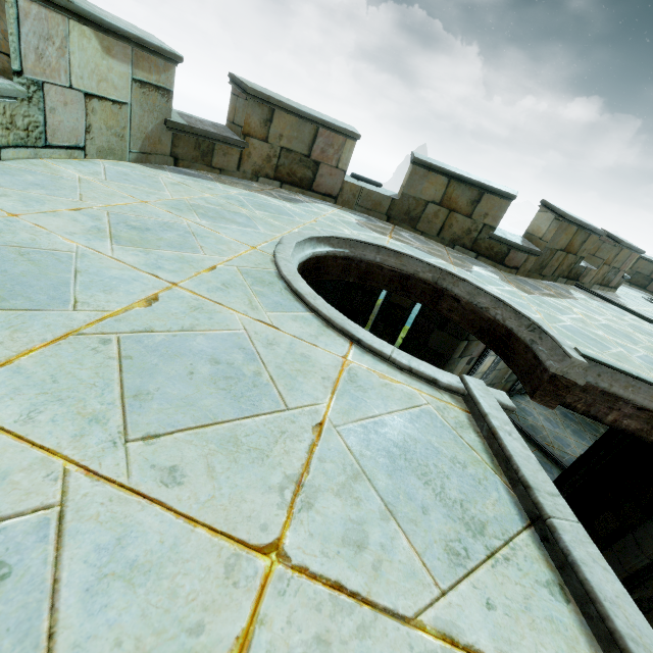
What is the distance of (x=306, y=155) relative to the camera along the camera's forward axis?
654cm

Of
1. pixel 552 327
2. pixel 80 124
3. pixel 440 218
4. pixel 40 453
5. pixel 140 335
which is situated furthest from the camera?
pixel 440 218

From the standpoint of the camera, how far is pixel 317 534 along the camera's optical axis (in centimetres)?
111

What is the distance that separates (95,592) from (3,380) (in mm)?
865

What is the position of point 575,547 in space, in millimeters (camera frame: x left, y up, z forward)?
(-989, -876, 1295)

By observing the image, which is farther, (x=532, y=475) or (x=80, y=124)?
(x=80, y=124)

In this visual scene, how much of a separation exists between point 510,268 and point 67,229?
757 cm

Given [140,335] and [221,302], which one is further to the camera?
[221,302]

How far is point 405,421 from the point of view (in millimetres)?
1761

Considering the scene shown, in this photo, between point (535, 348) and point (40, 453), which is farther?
point (535, 348)

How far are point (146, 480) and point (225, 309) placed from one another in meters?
1.21

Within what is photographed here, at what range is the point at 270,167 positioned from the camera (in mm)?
6363

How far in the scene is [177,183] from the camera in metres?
4.37

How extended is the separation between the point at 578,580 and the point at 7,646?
5.68 ft

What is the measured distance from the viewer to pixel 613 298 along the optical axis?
9.66m

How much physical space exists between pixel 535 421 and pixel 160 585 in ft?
42.4

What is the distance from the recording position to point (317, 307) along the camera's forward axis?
2447 millimetres

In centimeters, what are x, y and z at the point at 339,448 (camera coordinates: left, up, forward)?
(-6, -54, 146)

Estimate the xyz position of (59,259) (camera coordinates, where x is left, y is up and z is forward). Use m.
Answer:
(1.61, 0.40, 1.97)

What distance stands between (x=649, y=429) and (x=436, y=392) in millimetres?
3426

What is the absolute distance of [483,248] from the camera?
7.16 metres

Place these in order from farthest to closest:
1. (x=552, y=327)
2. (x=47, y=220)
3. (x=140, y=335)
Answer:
1. (x=552, y=327)
2. (x=47, y=220)
3. (x=140, y=335)

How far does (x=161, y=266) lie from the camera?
7.59ft
